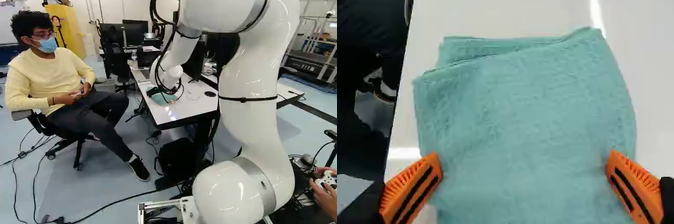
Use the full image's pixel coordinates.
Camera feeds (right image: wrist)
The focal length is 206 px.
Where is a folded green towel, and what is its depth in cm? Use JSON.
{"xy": [530, 115], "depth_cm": 17.9}
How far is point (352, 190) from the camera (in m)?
0.88
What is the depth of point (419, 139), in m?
0.17
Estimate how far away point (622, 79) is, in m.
0.19
